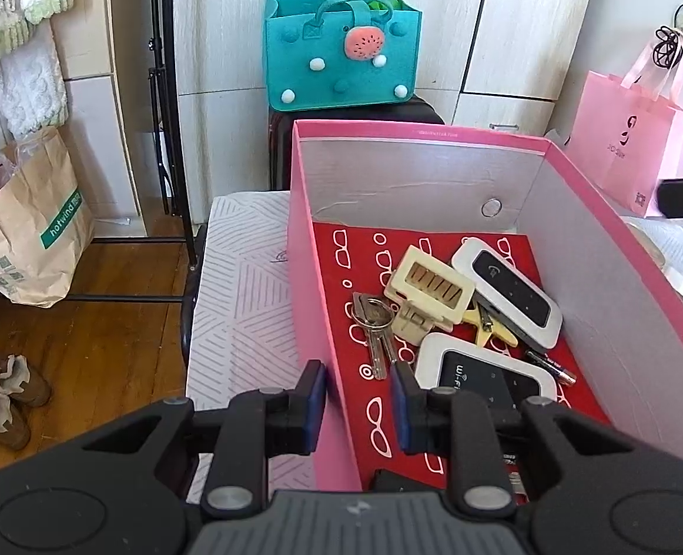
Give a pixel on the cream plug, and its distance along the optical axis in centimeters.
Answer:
(429,291), 27.3 centimeters

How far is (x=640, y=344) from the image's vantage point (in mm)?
230

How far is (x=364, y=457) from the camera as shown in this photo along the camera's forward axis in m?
0.213

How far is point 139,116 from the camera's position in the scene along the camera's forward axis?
1.066m

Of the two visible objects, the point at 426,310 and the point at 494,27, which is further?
the point at 494,27

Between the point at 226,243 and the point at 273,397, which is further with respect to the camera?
the point at 226,243

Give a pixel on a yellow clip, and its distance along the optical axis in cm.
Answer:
(491, 322), 28.8 cm

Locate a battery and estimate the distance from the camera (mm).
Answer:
[552, 366], 277 mm

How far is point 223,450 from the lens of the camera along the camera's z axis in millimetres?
74

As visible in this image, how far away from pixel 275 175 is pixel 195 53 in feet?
1.081

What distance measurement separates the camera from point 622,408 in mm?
241

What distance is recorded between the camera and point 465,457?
2.82 inches

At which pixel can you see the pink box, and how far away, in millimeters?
[316,283], 183 millimeters

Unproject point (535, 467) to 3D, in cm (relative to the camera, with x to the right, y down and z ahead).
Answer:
(3.9, 3.8, 7.6)

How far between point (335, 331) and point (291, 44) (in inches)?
24.47

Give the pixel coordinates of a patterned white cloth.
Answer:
(243, 283)

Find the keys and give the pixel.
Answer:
(372, 331)

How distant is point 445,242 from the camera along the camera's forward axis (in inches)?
13.42

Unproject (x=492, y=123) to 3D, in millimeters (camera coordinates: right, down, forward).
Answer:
(432, -442, 1156)

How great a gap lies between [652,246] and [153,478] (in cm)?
48.4

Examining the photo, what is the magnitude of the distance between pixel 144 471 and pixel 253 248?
0.938ft

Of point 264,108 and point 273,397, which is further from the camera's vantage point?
point 264,108

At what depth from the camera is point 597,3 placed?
89.8cm
